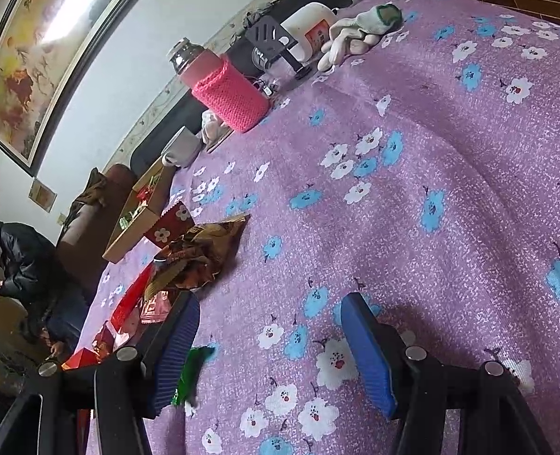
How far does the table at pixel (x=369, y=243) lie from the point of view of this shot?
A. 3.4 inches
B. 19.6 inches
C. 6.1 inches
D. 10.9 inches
C
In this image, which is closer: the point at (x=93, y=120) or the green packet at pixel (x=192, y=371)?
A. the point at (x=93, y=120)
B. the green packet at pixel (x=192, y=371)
B
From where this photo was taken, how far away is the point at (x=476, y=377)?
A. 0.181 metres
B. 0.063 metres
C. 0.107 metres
B
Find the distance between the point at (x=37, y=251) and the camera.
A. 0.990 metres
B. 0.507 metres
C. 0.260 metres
A
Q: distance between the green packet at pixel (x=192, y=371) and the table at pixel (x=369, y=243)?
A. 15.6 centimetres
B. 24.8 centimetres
A
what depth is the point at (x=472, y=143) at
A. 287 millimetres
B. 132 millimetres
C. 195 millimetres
B
